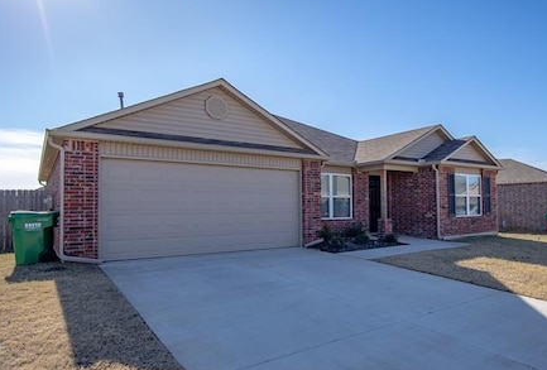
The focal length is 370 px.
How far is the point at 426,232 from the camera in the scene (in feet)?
46.6

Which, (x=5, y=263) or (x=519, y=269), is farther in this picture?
(x=5, y=263)

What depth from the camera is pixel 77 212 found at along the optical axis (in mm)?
8437

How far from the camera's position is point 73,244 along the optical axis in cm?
845

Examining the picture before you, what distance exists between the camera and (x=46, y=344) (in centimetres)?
410

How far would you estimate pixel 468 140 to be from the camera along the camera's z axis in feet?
49.0

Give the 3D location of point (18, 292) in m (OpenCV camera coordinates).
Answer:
(-4.06, 1.71, 6.30)

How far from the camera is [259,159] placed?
1080 cm

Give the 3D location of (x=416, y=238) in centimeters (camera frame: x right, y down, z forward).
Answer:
(562, 207, 1426)

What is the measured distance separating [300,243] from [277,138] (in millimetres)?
3294

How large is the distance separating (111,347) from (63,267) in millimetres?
5008

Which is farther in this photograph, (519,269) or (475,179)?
(475,179)

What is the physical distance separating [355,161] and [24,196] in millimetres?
11519

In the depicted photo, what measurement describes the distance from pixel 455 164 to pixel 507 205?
32.8 ft

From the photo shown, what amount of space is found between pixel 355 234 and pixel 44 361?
406 inches

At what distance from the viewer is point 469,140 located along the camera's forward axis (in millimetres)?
14948

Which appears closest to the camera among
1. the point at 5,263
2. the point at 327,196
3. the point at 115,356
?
the point at 115,356

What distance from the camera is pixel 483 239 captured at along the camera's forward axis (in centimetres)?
1411

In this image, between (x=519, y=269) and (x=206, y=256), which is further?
(x=206, y=256)

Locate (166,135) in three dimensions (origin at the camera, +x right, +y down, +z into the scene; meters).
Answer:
(-2.64, -1.24, 9.47)

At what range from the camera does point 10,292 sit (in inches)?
249

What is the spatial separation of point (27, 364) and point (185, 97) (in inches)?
290

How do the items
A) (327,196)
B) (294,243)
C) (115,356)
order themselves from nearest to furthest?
1. (115,356)
2. (294,243)
3. (327,196)
